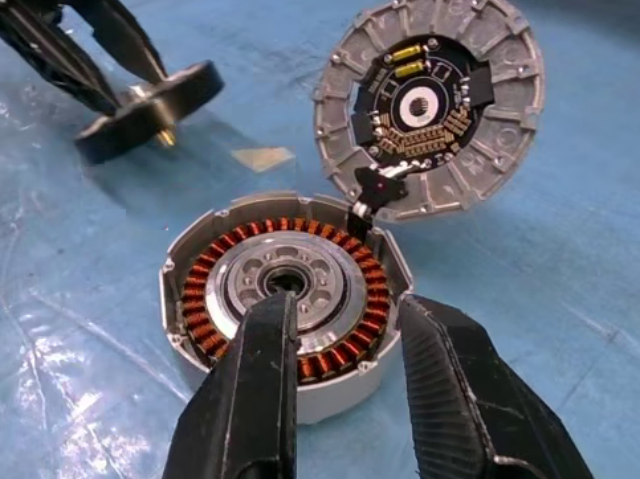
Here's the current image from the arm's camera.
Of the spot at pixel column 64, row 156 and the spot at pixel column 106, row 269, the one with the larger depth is the spot at pixel column 64, row 156.
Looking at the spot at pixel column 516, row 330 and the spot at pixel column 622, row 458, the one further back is the spot at pixel column 516, row 330.
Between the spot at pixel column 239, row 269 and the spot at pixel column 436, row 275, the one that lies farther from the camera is the spot at pixel column 436, row 275.
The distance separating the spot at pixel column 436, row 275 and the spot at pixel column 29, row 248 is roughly 7.5 inches.
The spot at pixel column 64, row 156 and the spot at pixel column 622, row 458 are 11.7 inches apart.
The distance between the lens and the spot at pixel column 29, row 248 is 9.5 inches.
